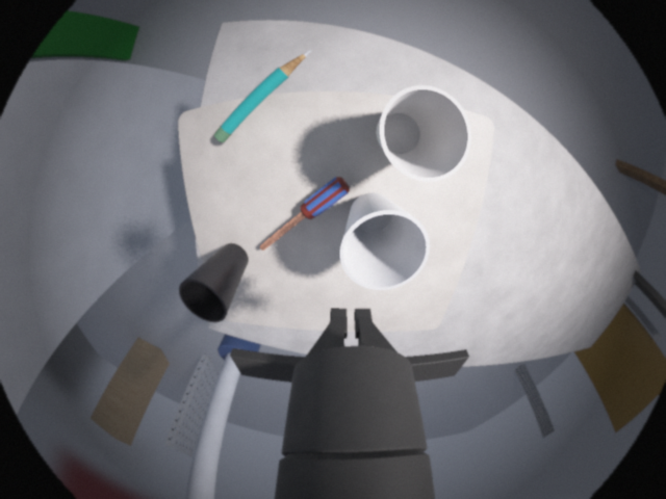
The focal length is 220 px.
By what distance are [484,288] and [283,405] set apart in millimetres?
2620

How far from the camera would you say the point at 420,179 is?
0.158 metres

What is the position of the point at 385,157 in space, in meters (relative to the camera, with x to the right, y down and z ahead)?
(0.060, -0.106, 0.235)

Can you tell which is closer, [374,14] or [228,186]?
[228,186]

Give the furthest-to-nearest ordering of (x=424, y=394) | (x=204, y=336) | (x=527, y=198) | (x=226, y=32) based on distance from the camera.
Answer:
(x=424, y=394) > (x=204, y=336) > (x=527, y=198) > (x=226, y=32)

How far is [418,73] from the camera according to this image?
18.4cm

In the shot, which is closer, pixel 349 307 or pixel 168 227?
pixel 349 307

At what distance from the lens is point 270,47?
0.173 metres

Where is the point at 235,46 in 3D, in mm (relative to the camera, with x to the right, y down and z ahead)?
(-117, -244, 168)

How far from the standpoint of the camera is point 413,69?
18.2cm

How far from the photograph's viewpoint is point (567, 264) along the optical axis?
297 mm

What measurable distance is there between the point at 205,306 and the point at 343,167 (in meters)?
0.243

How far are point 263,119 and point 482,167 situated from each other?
0.277m

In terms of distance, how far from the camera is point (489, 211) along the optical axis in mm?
260

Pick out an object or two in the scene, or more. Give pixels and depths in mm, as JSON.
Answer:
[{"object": "cup", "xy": [382, 243], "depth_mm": 254}, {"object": "marker", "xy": [257, 98], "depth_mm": 191}, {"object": "screwdriver", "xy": [314, 206], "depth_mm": 245}]

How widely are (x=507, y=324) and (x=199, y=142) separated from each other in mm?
668

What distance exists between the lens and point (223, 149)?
233mm

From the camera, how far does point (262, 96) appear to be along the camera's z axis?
19.1 centimetres
